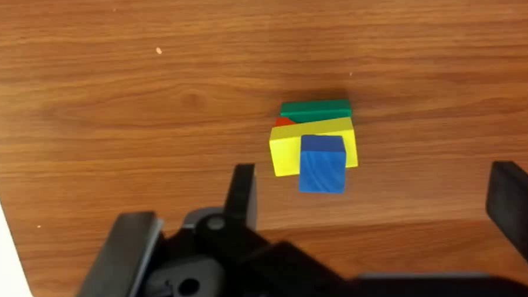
Measured across, the blue block comes to 0.028 metres.
The image puts the blue block at a depth of 0.265 metres.
